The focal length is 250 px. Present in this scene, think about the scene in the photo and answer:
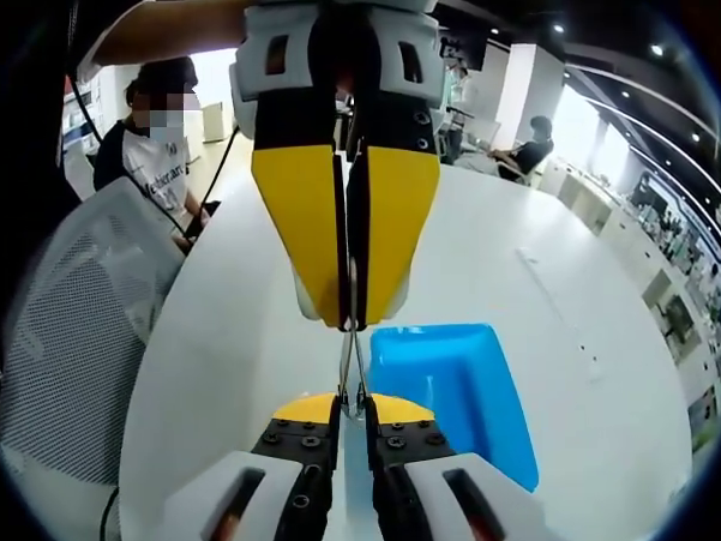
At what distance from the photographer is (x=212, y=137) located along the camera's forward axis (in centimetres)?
318.7

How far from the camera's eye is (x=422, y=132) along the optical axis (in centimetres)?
6.3

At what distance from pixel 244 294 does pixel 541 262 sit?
0.528 m

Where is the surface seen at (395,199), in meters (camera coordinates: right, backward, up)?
(0.009, -0.062, 0.018)

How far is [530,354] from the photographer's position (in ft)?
0.850

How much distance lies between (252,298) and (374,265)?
24.9 centimetres

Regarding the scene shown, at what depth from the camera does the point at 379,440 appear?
6.9 centimetres

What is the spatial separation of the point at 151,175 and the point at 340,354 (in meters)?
0.770

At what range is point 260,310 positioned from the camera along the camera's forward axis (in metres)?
0.263

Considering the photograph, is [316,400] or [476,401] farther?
[476,401]

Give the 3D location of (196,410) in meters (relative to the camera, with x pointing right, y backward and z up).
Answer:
(-0.148, -0.167, -0.125)

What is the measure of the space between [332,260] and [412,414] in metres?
0.066

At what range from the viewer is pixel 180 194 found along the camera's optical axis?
686 millimetres

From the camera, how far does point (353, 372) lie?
225 mm

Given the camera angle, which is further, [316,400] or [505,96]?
[505,96]

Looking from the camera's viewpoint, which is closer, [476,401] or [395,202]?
[395,202]

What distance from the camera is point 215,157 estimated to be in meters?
2.699
